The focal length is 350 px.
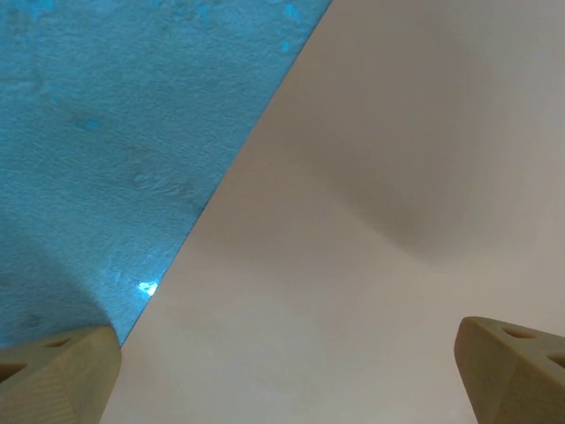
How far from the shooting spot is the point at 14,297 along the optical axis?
0.08 metres

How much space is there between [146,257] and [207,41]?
0.05m

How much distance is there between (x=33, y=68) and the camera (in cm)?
6.8

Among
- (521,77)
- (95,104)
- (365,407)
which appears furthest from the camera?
(365,407)

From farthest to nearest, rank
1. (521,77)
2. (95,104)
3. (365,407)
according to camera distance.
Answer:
(365,407), (521,77), (95,104)

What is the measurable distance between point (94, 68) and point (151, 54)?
0.039 ft

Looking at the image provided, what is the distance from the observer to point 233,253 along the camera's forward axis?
92mm

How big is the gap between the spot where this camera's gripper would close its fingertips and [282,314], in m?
0.009

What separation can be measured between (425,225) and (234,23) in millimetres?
77

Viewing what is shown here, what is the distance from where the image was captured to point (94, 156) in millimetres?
76

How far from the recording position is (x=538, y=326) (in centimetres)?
13.5

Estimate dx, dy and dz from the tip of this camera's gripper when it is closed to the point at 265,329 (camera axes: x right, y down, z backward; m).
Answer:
(-0.005, 0.001, -0.009)

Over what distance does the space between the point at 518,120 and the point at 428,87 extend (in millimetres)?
33

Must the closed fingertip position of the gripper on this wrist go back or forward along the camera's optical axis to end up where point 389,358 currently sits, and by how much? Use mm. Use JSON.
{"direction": "forward", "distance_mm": 26}

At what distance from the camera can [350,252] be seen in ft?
0.33

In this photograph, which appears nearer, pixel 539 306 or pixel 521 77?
pixel 521 77

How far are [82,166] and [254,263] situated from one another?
48mm

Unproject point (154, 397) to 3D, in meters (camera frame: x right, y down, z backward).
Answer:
(-0.037, 0.056, -0.102)

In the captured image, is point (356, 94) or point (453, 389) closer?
point (356, 94)

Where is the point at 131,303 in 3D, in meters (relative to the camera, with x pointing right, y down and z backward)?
(-0.039, 0.025, -0.090)

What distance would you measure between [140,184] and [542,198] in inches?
4.87

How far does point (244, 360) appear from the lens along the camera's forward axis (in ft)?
0.35

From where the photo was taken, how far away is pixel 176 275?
9.0cm

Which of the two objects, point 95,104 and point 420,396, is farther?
point 420,396

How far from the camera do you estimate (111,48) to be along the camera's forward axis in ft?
0.23

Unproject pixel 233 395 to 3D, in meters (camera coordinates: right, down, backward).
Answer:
(-0.015, 0.059, -0.109)

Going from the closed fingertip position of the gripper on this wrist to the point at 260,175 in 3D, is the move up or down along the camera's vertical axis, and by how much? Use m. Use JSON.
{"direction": "up", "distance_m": 0.043}
